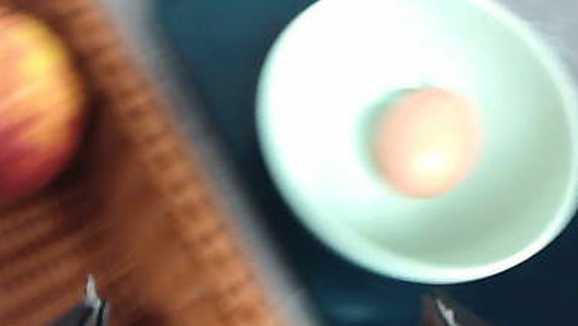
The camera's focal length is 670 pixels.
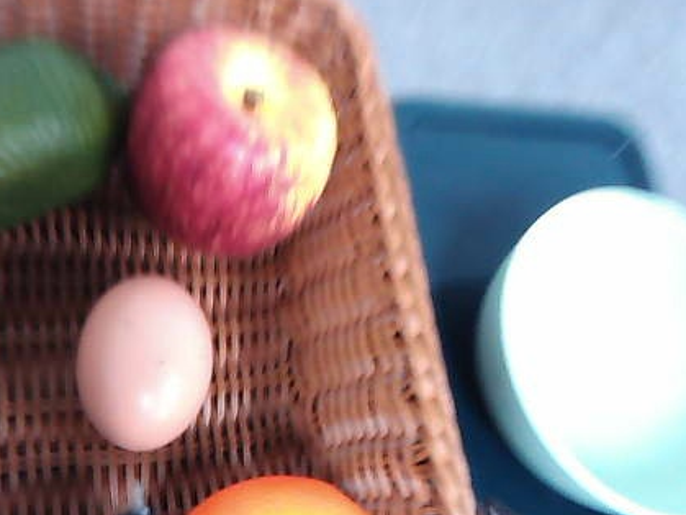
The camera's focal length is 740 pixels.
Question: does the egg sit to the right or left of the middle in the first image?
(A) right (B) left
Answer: A

